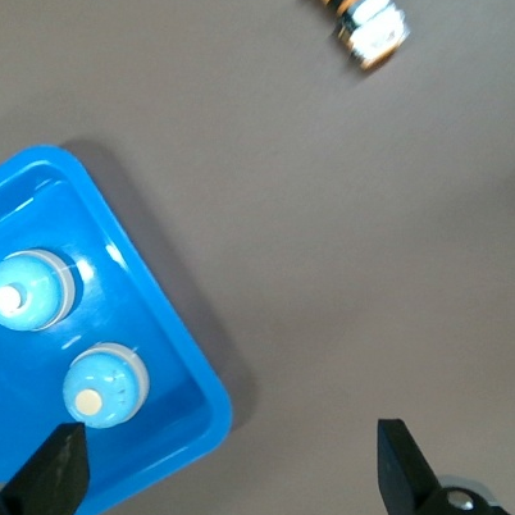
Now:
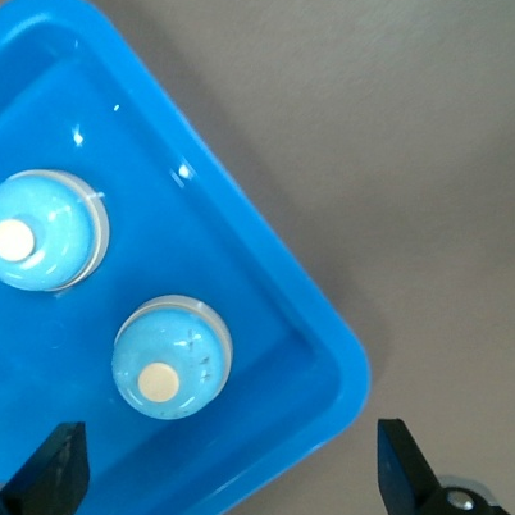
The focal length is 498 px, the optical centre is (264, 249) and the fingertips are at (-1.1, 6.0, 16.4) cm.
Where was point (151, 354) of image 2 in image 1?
[87, 382]
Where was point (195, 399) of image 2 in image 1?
[115, 415]
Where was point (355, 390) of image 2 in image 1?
[220, 426]
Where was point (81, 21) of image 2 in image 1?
[64, 164]
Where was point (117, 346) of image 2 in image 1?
[68, 374]
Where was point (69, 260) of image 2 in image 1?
[44, 312]
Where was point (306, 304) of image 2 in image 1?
[192, 362]
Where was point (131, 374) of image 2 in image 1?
[72, 394]
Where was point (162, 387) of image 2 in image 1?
[90, 405]
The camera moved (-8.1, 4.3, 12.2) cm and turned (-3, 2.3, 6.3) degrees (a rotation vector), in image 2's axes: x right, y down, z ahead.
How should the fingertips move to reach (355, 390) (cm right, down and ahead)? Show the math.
Same point in image 1: (220, 426)
Lens distortion: small
Corrected for the turn = (220, 426) rotated by (3, -2.3, -6.3) degrees = (219, 403)
Shift in x = 219 - 355 = -136 px
Pixels from centre = 219 - 264 = -45 px
Depth = (focal length × move right - pixels from centre × move ahead) / shift = (498 × (-8.1) - (-45) × 12.2) / (-136) = (-4033.8 - (-549)) / (-136) = -3484.8 / (-136) = 25.6 cm
Right of the camera = (x - centre x) × depth / focal length = (355 - 264) × 25.6 / 498 = 4.7 cm
Down from the camera = (y - centre y) × depth / focal length = (390 - 249) × 25.6 / 498 = 7.2 cm
Offset = (right, down, depth) - fingertips = (4.7, 7.2, 25.6) - (-1.1, 6.0, 16.4) = (5.8, 1.2, 9.2) cm
Between the fingers? no
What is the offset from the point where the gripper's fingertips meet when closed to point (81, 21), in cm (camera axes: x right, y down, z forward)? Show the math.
Same point in image 1: (64, 164)
Lens distortion: small
Corrected for the turn = (64, 164) rotated by (3, -2.3, -6.3) degrees = (29, 160)
Shift in y = 160 - 21 = 139 px
Pixels from centre = 160 - 249 = -89 px
Depth = (focal length × move down - pixels from centre × move ahead) / shift = (498 × 4.3 - (-89) × 12.2) / 139 = (2141.4 - (-1085.8)) / 139 = 3227.2 / 139 = 23.2 cm
Right of the camera ≈ -8.6 cm
Down from the camera ≈ -10.8 cm
Offset = (right, down, depth) - fingertips = (-8.6, -10.8, 23.2) - (-1.1, 6.0, 16.4) = (-7.5, -16.8, 6.8) cm
Between the fingers? no
